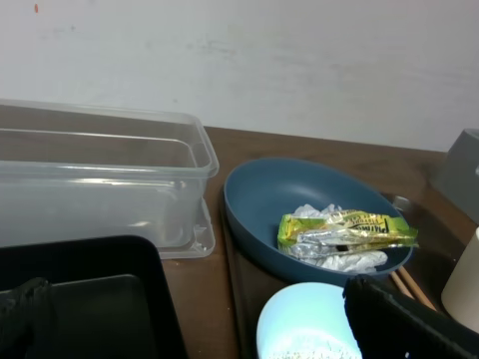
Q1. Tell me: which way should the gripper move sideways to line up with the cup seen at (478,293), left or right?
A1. right

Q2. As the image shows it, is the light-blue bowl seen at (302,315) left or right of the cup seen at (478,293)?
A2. left

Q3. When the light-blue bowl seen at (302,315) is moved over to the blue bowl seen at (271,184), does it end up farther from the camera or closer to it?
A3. farther

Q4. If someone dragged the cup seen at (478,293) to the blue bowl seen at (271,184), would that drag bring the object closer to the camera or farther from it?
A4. farther

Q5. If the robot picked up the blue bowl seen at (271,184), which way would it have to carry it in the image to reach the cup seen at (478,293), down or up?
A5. down

